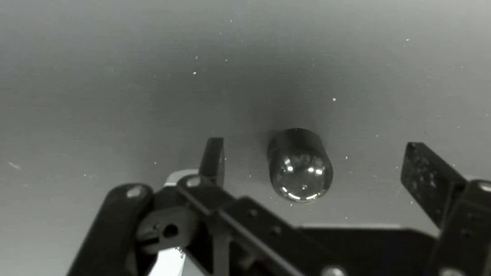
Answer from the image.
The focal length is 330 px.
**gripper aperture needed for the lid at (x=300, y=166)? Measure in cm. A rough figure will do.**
5 cm

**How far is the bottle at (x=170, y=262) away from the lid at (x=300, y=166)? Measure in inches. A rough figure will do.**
5 in

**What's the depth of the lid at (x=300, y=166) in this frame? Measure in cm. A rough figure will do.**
26 cm

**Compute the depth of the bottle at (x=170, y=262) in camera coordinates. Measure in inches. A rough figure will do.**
11 in

